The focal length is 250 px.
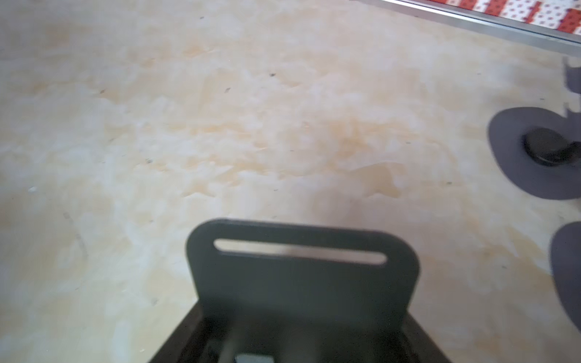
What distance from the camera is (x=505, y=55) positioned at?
0.795 feet

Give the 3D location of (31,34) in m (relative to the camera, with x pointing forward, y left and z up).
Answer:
(0.285, 0.303, 0.161)

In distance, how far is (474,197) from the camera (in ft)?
0.64

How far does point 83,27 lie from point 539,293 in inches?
19.58

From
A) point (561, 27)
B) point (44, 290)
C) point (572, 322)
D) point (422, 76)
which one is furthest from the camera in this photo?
point (561, 27)

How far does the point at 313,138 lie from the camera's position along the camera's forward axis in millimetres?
220

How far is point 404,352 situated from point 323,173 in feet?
0.49

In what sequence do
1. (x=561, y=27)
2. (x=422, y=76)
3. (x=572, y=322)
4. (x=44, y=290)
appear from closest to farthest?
(x=572, y=322) < (x=44, y=290) < (x=422, y=76) < (x=561, y=27)

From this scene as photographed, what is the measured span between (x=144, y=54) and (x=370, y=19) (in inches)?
10.05

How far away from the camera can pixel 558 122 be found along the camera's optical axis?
0.692 ft

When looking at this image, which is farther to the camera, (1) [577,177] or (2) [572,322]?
(1) [577,177]

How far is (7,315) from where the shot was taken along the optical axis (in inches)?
7.31

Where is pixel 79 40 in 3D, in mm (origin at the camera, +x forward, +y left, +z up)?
(278, 242, 151)

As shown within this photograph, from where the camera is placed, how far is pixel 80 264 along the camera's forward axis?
0.20 m

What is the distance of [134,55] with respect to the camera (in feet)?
0.87

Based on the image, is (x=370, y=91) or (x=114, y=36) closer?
(x=370, y=91)

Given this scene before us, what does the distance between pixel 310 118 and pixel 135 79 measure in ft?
0.62

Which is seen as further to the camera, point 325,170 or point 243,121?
point 243,121

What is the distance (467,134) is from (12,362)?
379mm

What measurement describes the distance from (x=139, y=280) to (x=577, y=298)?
1.013 feet

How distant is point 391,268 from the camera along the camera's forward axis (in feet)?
0.19

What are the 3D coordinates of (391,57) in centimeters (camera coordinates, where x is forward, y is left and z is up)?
(24.8, -10.6, 12.1)

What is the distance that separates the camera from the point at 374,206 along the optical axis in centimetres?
19.7
